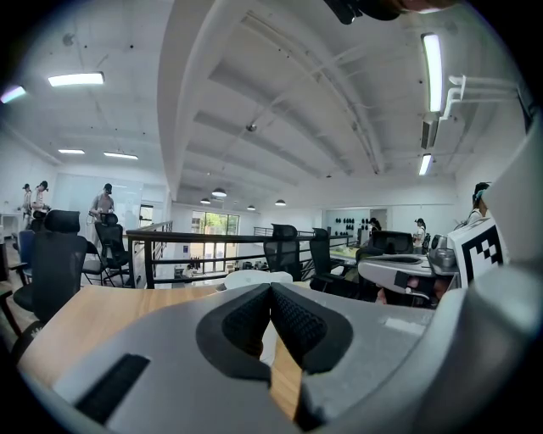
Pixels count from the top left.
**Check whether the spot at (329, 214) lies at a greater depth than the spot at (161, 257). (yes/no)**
Yes

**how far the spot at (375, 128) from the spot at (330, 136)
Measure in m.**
Around 1.23 m

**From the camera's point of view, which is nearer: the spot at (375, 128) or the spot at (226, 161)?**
The spot at (375, 128)

